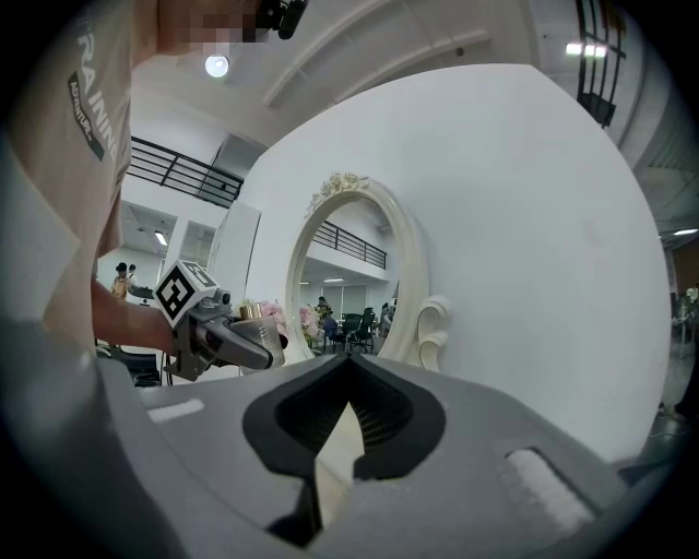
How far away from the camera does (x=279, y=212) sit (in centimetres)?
97.0

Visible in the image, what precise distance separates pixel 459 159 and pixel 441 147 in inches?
2.74

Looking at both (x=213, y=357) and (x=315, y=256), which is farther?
(x=315, y=256)

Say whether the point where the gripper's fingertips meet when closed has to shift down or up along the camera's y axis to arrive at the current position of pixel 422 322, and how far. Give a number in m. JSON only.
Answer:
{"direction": "down", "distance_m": 0.033}

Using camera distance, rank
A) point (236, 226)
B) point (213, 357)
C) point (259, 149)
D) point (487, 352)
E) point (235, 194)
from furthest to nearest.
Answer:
point (259, 149) > point (235, 194) > point (236, 226) > point (487, 352) > point (213, 357)

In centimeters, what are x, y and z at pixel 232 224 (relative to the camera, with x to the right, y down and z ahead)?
(-92.9, -39.4, 111.0)

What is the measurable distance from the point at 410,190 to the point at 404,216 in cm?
11.3

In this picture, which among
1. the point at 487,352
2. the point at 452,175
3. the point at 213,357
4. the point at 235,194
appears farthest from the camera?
the point at 235,194

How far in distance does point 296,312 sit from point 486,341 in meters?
0.600

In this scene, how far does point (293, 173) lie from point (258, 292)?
0.817 m

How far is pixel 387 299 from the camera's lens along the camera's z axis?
374mm

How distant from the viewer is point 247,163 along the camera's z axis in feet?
11.475

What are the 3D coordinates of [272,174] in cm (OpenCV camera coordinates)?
(-75.7, -97.6, 137.8)

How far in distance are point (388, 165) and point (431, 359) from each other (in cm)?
52.9

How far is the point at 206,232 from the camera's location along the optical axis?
108.46 inches

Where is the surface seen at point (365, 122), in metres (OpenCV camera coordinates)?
(0.067, -0.680, 0.585)

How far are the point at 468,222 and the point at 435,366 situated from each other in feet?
0.958

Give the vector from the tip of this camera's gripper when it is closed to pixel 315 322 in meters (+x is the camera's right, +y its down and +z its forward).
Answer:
(-0.122, 0.123, 0.476)

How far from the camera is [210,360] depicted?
0.175 meters

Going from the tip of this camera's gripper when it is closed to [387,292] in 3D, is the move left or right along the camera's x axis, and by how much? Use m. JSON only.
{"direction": "right", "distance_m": 0.093}

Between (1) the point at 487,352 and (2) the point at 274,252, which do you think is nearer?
(1) the point at 487,352

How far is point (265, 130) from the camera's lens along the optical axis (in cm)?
331.7

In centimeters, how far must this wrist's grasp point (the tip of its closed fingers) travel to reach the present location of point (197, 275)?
25.7

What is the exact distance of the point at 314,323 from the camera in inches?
23.08

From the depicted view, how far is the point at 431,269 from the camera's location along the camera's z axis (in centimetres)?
32.8

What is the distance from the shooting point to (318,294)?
593mm
